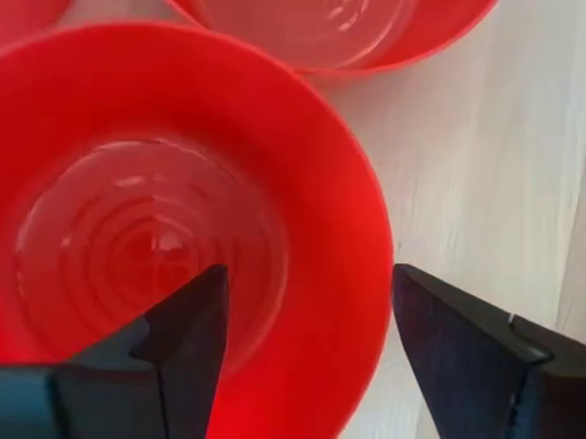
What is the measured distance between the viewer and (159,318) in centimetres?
6.8

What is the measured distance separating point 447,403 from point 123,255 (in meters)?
0.12

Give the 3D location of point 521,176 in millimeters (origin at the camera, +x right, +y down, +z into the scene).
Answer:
(96, -18, 172)

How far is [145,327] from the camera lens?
0.213 feet

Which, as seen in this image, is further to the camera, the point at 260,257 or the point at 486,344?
the point at 260,257

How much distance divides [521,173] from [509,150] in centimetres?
1.1

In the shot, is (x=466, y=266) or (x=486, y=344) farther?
(x=466, y=266)

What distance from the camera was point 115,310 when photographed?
146 mm

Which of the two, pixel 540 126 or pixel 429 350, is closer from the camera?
pixel 429 350

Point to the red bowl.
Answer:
(141, 232)

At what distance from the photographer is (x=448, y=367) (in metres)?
0.08

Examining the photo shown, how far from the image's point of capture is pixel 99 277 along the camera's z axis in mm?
146

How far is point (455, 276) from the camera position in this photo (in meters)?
0.17

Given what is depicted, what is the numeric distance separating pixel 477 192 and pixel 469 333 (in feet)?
0.36

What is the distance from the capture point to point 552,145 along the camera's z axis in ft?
0.57

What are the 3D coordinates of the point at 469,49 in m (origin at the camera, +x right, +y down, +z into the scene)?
(0.075, -0.073, 0.173)

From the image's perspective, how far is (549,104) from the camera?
176mm
